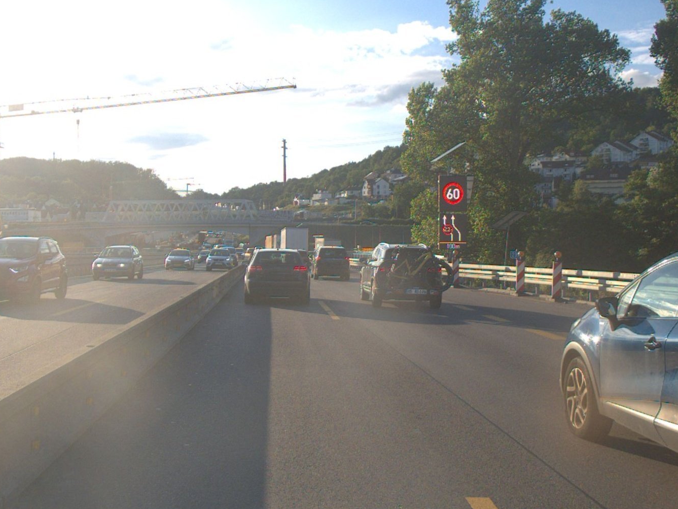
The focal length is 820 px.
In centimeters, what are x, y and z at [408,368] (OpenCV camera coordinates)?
(88, 138, 1049)

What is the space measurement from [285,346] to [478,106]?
6903 cm

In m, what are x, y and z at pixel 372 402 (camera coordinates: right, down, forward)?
(0.33, 1.38, 8.10)

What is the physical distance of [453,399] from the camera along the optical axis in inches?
328

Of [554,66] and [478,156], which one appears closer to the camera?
[554,66]

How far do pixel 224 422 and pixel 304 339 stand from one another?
21.0 feet

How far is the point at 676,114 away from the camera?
231ft

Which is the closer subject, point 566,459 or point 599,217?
point 566,459

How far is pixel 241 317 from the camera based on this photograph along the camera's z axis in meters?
17.4

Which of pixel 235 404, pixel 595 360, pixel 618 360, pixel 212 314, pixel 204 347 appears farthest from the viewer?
pixel 212 314

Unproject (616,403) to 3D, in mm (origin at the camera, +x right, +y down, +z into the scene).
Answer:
(2054, 1052, 6225)

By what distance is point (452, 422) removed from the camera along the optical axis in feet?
23.9

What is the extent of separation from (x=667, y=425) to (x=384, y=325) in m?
10.8

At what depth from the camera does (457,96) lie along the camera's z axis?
7351 centimetres

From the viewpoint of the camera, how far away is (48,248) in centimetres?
2102

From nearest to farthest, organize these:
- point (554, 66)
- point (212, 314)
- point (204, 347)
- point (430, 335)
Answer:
point (204, 347) → point (430, 335) → point (212, 314) → point (554, 66)

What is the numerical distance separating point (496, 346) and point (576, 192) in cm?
5810

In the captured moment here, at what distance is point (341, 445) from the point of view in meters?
6.38

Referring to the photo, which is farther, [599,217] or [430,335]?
[599,217]

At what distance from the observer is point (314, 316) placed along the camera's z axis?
17672 millimetres

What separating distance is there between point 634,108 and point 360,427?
6749cm

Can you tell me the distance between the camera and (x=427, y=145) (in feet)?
255

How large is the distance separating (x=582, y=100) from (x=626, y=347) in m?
65.0
